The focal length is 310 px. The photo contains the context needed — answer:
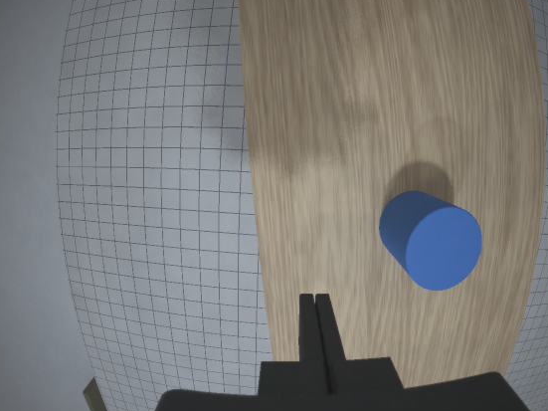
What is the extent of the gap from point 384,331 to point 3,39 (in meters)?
2.000

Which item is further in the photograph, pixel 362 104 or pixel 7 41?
pixel 7 41

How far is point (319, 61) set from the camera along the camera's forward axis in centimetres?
22.2

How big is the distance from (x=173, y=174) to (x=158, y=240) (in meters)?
0.060

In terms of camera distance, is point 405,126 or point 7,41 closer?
point 405,126

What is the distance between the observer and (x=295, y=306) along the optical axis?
263 mm

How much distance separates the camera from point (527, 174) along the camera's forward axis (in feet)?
0.739

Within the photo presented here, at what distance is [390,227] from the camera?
0.215 m

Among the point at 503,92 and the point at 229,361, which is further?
the point at 229,361

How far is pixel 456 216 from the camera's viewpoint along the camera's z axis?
173 mm

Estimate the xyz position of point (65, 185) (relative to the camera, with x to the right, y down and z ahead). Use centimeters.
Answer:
(-20.3, -2.1, 25.5)

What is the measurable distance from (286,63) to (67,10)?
146.5 cm

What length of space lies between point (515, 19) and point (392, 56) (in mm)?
150

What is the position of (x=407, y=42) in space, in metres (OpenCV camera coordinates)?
(0.106, -0.134, 0.213)

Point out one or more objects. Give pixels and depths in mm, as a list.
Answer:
- cylinder (431, 239): 177 mm

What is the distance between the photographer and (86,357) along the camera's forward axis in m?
1.357

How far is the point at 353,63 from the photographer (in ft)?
0.722

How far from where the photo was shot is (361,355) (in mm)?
271
